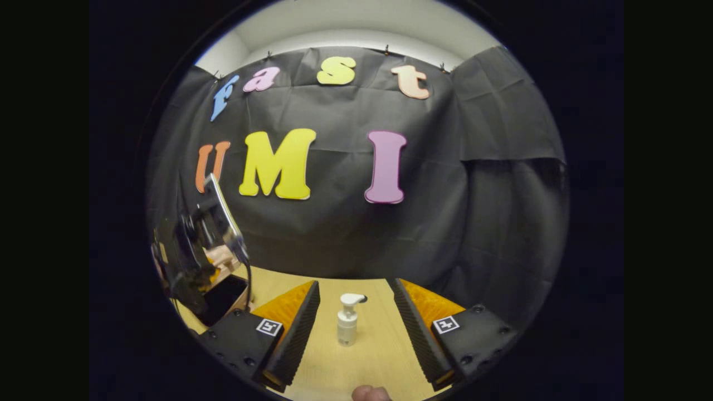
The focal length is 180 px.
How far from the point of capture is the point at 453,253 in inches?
30.84

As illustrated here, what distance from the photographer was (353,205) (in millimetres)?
647

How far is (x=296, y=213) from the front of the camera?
641 mm

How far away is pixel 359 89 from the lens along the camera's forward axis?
0.682 m

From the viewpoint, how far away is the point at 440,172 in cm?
75.1

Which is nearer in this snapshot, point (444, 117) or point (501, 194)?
point (501, 194)

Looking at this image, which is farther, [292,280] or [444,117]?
[444,117]

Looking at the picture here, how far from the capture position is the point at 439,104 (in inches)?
29.02

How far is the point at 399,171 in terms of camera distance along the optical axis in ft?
2.206

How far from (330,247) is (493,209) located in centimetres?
77.2

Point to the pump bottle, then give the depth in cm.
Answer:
[347, 321], 28.7 cm

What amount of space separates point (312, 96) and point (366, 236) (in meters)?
0.769

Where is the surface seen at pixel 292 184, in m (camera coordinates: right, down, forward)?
(-0.250, -0.085, 0.637)

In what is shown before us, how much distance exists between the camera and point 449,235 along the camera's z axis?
0.769 meters

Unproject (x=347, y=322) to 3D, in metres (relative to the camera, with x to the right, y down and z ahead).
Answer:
(-0.021, 0.281, 0.287)

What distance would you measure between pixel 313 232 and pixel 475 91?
1.288 meters

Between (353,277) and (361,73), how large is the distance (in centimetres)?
114.4
